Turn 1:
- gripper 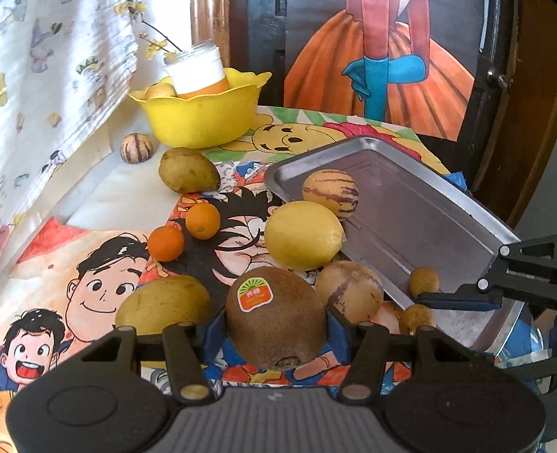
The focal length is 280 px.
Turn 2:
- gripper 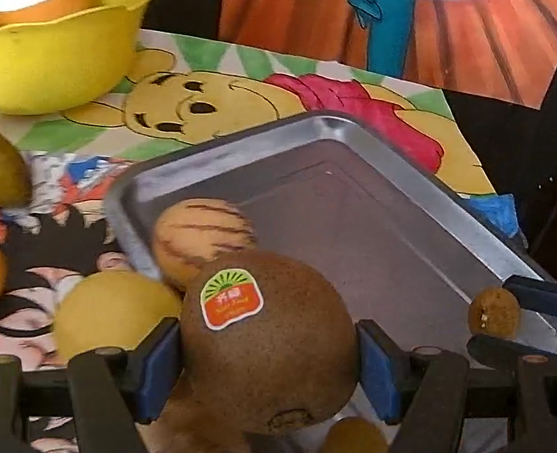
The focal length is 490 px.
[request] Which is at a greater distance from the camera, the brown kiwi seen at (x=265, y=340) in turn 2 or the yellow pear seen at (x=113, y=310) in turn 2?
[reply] The yellow pear sits farther back.
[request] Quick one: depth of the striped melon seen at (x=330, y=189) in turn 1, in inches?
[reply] The camera is 9.4 inches from the striped melon seen at (x=330, y=189) in turn 1.
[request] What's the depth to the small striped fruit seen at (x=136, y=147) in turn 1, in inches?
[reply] 14.1 inches or so.
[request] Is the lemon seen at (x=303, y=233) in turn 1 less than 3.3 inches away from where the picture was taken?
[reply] Nope.
